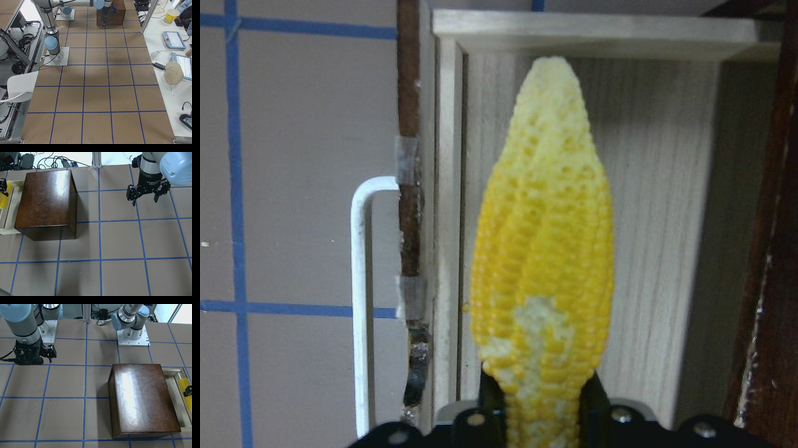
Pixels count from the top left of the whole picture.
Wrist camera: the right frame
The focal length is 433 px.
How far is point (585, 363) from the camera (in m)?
0.122
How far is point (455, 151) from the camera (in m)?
0.220
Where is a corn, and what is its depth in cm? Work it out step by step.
Location: (545, 253)
Opposite edges: (475, 248), (612, 258)
Apparent span = √((612 - 475)² + (258 - 248)²) = 137 px
Physical span ≈ 4.0 cm
Distance = focal length × physical span / apparent span = 433 × 4.0 / 137 = 12.6 cm
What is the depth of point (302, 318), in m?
0.386
